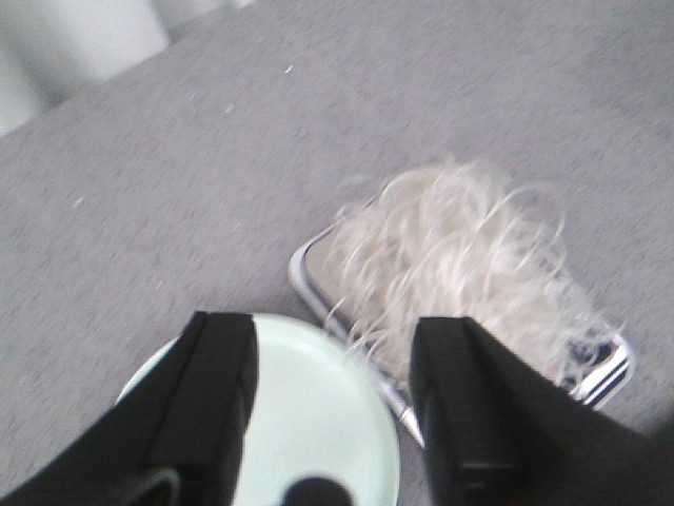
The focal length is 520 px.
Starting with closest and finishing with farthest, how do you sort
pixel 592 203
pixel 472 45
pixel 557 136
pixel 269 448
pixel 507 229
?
pixel 507 229 → pixel 269 448 → pixel 592 203 → pixel 557 136 → pixel 472 45

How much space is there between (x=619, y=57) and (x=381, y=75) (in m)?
0.222

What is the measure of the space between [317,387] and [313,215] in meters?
0.134

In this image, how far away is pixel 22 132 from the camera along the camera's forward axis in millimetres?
457

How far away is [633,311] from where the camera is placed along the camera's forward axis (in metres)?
0.377

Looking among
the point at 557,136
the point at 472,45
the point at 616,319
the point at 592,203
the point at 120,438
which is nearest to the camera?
the point at 120,438

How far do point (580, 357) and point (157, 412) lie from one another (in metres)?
0.326

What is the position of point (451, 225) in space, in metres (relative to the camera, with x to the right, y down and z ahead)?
(0.063, -0.003, 0.287)

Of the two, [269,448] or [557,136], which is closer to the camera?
[269,448]

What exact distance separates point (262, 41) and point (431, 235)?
312 mm

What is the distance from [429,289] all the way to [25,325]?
293 mm

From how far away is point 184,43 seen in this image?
503 mm

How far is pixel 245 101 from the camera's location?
1.541 feet

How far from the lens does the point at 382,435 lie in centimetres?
32.8

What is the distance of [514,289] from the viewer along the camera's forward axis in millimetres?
280

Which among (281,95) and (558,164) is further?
(281,95)

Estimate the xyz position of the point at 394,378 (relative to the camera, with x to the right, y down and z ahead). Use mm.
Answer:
(35, 94, 325)

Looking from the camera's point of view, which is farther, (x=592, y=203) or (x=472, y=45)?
(x=472, y=45)

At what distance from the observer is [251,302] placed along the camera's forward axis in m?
0.379

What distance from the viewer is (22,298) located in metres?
0.386

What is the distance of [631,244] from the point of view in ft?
1.315

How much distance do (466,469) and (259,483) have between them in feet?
0.952

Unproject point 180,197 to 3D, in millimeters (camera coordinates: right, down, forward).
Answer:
(-129, -26, 424)
